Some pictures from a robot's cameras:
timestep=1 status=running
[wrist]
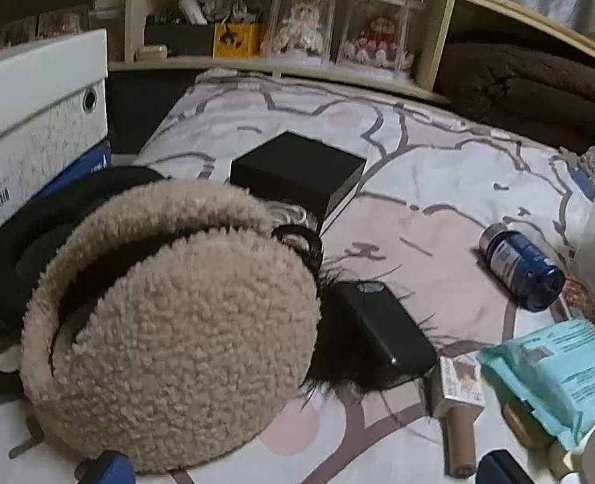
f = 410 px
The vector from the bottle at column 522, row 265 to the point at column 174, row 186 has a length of 12.0 in.
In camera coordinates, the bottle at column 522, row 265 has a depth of 13.2 in.
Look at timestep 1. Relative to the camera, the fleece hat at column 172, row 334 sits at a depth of 5.7 in.
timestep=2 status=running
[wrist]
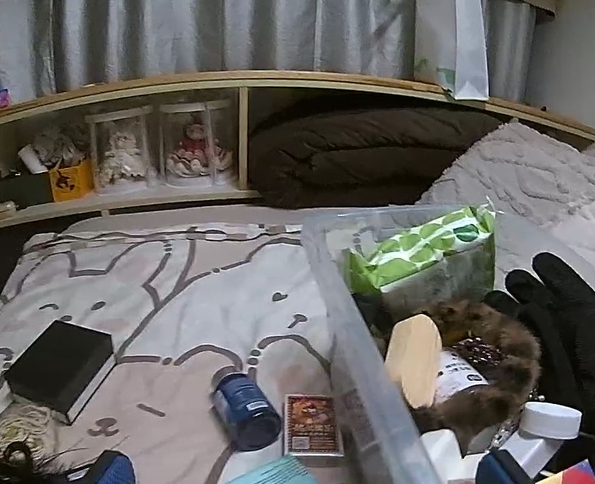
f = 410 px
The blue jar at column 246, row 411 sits 14.2 in from the camera.
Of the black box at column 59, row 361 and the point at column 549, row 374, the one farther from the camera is the black box at column 59, row 361.
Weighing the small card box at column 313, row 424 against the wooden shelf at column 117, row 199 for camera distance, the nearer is the small card box.
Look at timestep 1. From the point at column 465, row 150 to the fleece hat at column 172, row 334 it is 24.2 in.
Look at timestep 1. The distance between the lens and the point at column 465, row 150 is 24.9 in.
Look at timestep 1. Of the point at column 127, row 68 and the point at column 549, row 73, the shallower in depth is the point at column 549, row 73.
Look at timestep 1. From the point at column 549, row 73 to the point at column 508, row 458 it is 36.0 in.
